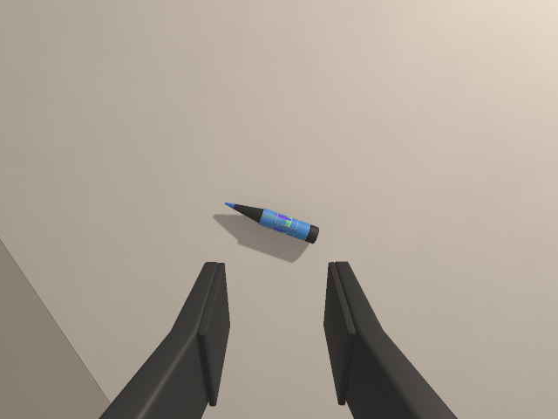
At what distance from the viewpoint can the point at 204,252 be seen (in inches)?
12.34

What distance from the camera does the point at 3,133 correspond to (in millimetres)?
302

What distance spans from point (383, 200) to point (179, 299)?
24.0cm

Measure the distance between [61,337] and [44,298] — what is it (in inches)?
46.03

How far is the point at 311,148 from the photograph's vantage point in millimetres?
322

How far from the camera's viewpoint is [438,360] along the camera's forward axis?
32.9 centimetres

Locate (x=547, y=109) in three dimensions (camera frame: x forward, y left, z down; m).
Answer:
(0.339, -0.301, -0.112)

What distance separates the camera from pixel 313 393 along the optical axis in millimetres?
320

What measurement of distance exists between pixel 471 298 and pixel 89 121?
1.466ft

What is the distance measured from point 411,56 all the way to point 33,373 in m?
1.625

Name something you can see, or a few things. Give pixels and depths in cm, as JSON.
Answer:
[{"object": "marker", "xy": [279, 222], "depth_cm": 30.1}]

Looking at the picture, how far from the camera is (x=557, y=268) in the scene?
338 millimetres

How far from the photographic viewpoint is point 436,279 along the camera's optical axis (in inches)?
12.97

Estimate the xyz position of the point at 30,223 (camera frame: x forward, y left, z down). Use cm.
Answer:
(30.3, 25.0, 1.3)

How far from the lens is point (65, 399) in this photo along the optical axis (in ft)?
3.919
